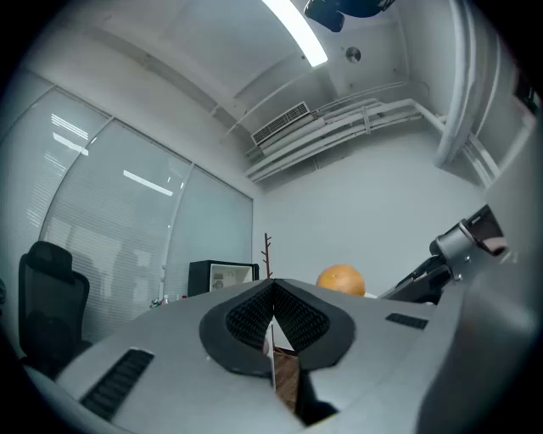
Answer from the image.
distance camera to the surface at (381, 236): 111.2 centimeters.
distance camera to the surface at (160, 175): 97.8 centimeters.
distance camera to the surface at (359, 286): 13.0 centimeters.
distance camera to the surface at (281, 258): 171.9 centimeters.
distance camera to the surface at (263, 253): 167.6 centimeters.
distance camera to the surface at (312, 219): 166.1 centimeters.
